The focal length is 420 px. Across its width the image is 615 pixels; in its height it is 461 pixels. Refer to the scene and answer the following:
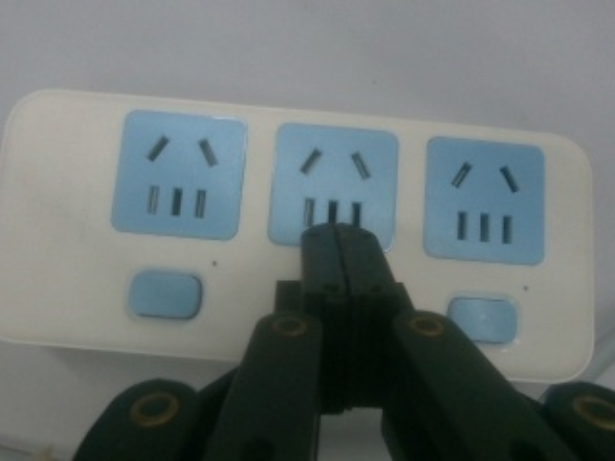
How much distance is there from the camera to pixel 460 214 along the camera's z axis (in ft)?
0.375

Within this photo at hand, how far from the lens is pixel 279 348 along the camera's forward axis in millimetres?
65

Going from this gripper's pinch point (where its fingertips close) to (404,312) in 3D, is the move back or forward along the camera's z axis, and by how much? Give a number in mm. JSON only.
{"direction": "back", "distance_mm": 37}

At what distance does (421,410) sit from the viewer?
60 millimetres

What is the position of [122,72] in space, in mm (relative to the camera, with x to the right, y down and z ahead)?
(-67, -58, 149)

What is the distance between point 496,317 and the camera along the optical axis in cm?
10.8

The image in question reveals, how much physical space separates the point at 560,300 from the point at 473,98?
0.081m

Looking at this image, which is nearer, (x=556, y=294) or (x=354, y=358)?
(x=354, y=358)

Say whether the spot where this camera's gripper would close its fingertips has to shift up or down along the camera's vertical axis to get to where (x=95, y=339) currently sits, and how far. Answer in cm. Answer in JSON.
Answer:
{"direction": "down", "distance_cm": 2.0}

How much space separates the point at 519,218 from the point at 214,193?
8.3 centimetres

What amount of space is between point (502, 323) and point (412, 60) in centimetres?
10.1

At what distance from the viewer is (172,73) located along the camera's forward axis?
0.150m

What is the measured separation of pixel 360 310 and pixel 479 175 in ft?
0.211

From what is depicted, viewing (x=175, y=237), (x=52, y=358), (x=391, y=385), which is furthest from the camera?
(x=52, y=358)

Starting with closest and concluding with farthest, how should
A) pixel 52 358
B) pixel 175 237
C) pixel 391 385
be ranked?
1. pixel 391 385
2. pixel 175 237
3. pixel 52 358

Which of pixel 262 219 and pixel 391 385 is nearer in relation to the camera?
pixel 391 385

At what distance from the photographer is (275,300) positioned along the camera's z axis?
83mm

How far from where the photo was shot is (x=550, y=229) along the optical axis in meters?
0.115

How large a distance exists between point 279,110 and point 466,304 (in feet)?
0.239

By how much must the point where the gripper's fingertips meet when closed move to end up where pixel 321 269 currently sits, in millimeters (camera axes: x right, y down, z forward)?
(-3, 1, -32)

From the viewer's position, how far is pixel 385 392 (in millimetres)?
75

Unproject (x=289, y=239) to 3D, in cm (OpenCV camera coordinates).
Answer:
(-0.5, 0.2, 10.9)

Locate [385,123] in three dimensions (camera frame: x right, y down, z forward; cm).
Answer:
(2.2, -3.1, 12.0)

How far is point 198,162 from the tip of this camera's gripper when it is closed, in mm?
43

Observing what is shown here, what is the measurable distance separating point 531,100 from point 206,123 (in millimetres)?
121

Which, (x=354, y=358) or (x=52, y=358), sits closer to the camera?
(x=354, y=358)

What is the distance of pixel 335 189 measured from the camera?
0.113 metres
